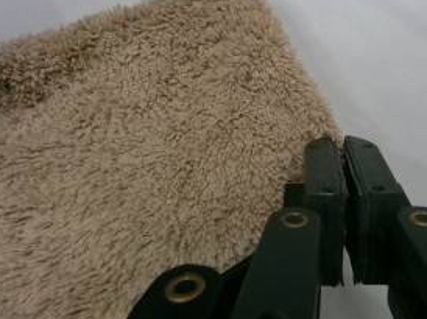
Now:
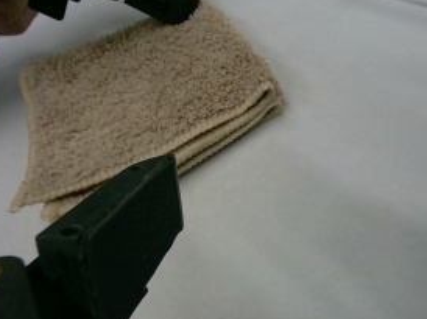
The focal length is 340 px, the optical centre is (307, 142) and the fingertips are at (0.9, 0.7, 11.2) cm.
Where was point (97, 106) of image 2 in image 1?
[72, 170]
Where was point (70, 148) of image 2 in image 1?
[25, 242]
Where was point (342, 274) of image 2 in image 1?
out of view
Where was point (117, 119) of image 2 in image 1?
[108, 204]
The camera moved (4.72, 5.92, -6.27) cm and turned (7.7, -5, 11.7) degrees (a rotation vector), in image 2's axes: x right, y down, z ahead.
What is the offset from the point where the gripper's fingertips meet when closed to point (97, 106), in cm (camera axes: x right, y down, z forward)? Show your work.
Match in image 1: (72, 170)
Lens distortion: small
Corrected for the turn = (72, 170) rotated by (-7.7, 5, -11.7) degrees = (122, 257)
Shift in y = 257 - 106 = 151 px
Pixels from centre = 257 - 142 = 115 px
Depth = (focal length · move down - pixels from centre · move ahead) / shift = (340 · 5.92 - 115 · (-6.27)) / 151 = (2012.8 - (-721.05)) / 151 = 2733.85 / 151 = 18.1 cm
Right of the camera = (x - centre x) · depth / focal length = (97 - 307) · 18.1 / 340 = -11.2 cm
Down from the camera = (y - centre y) · depth / focal length = (106 - 142) · 18.1 / 340 = -1.9 cm
From the fingertips = (right, down, depth) - fingertips = (-11.2, -1.9, 18.1) - (0.9, 0.7, 11.2) = (-12.1, -2.6, 6.9) cm
Would the fingertips close on that exact spot? no
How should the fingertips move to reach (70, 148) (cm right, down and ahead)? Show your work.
Match in image 1: (25, 242)
Lens distortion: small
Corrected for the turn = (25, 242) rotated by (-7.7, 5, -11.7) degrees = (87, 339)
Shift in y = 339 - 148 = 191 px
Pixels from centre = 339 - 142 = 197 px
Depth = (focal length · move down - pixels from centre · move ahead) / shift = (340 · 5.92 - 197 · (-6.27)) / 191 = (2012.8 - (-1235.19)) / 191 = 3247.99 / 191 = 17.0 cm
Right of the camera ≈ -12.0 cm
Down from the camera ≈ 0.3 cm
From the fingertips = (right, down, depth) - fingertips = (-12.0, 0.3, 17.0) - (0.9, 0.7, 11.2) = (-12.9, -0.4, 5.8) cm
Would the fingertips close on that exact spot? no
